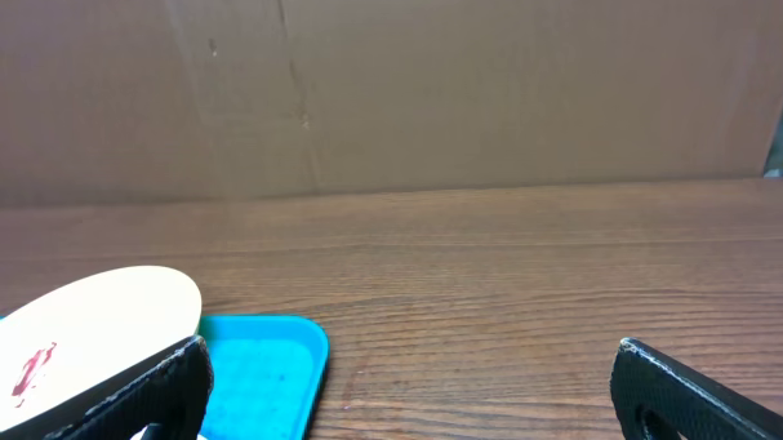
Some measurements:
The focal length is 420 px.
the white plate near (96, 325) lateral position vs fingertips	28 cm to the left
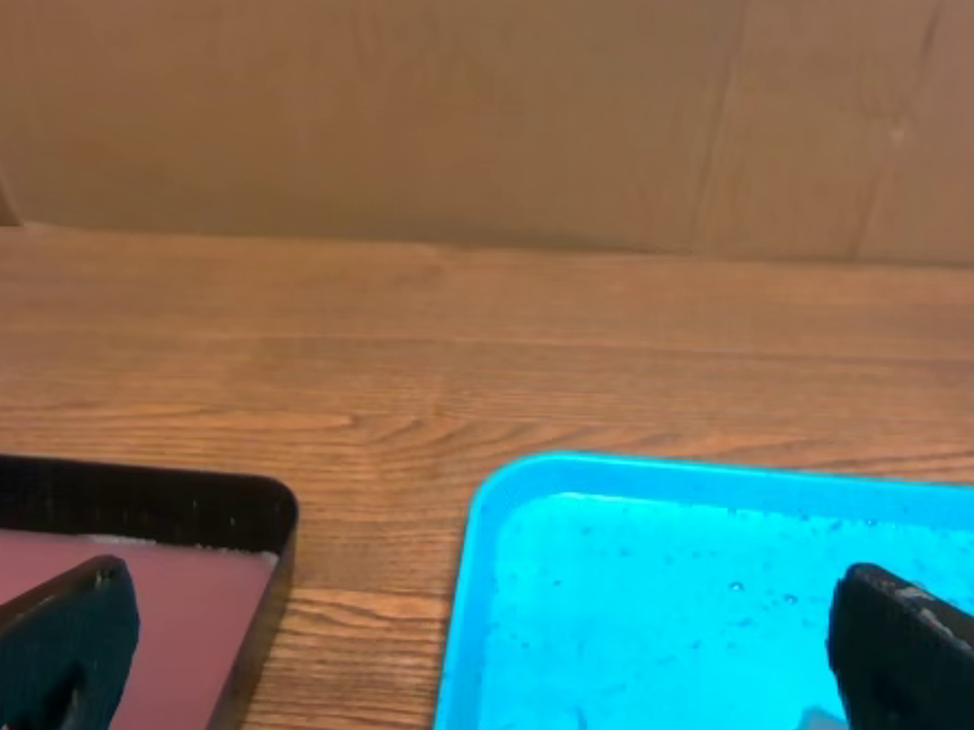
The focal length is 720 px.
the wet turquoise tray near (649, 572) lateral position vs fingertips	7 cm to the right
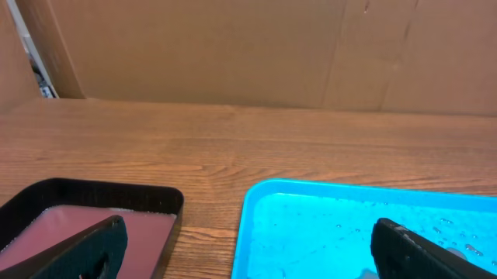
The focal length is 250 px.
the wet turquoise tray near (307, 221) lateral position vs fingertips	7 cm to the right
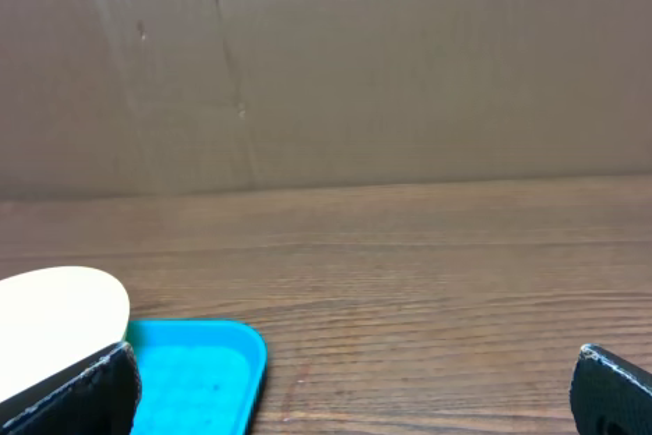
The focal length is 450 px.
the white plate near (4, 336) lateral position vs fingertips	29 cm to the left
